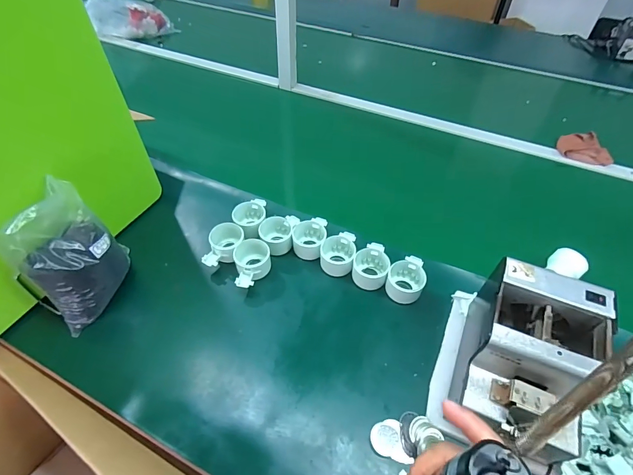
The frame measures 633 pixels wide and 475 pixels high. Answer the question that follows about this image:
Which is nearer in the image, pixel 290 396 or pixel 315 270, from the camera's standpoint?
pixel 290 396

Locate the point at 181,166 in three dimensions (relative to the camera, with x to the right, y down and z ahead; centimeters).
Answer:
(-32.3, -17.0, 87.1)

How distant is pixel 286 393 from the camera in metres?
0.504

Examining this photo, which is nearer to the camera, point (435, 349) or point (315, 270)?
point (435, 349)

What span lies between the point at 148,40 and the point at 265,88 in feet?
1.667

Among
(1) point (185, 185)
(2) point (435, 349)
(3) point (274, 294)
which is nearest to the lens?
(2) point (435, 349)

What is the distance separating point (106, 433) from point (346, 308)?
0.376m

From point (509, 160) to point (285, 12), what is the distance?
2.264 ft

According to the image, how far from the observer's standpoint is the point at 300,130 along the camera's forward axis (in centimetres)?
113.3

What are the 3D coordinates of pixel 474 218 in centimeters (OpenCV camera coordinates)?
(46.4, -5.5, 106.7)

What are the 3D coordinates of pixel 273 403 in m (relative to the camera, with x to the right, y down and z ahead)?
(-0.059, 0.226, 0.494)

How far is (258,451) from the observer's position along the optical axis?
457mm

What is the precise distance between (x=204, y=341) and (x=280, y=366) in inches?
4.93

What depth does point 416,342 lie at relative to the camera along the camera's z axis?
546 millimetres

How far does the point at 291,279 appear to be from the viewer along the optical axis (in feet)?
2.029

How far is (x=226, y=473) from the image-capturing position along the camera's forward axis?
1.447ft

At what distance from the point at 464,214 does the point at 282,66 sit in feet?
2.212

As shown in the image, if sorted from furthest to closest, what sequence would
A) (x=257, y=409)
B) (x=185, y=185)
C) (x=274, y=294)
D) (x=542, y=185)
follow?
(x=542, y=185) > (x=185, y=185) > (x=274, y=294) > (x=257, y=409)

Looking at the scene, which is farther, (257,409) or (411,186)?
(411,186)

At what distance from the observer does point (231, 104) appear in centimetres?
98.6

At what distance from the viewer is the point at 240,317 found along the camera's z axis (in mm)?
571

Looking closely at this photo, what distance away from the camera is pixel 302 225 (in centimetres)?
65.5

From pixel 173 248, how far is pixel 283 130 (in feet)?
2.000
